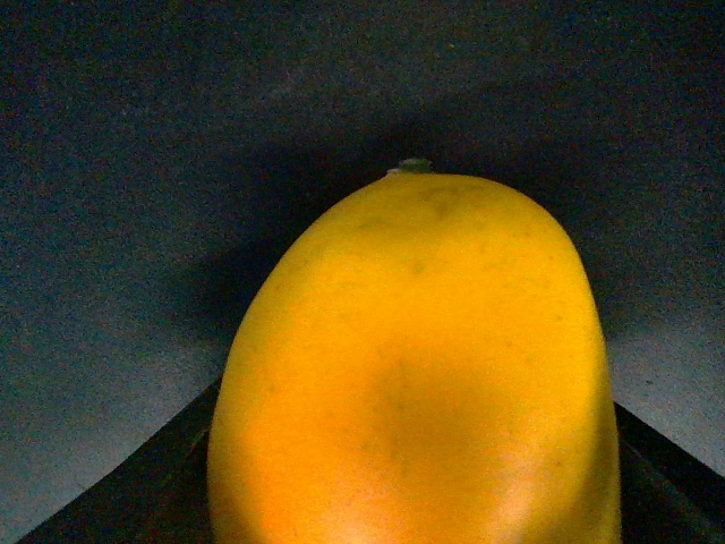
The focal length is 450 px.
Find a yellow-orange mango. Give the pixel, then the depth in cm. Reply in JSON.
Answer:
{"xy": [420, 362], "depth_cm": 6.2}

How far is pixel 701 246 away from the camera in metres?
0.102

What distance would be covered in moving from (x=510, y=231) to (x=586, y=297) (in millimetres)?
17

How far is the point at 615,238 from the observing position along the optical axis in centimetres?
10.2

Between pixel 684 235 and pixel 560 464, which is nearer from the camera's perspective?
pixel 560 464

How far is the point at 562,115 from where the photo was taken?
9.7cm

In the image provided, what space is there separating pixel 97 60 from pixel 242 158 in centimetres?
3.6

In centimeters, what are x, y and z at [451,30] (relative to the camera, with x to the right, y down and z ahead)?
(1.9, -5.2, 9.4)

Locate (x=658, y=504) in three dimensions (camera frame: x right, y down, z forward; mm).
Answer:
(43, 33, 66)

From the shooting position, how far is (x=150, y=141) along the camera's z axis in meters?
0.099

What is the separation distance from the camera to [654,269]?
103 millimetres

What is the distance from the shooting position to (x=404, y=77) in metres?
0.096

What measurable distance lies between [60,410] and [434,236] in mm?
103

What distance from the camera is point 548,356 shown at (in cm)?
6.3

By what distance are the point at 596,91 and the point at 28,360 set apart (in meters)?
0.144

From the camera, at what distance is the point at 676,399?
0.107 metres

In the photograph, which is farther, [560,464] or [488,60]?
[488,60]
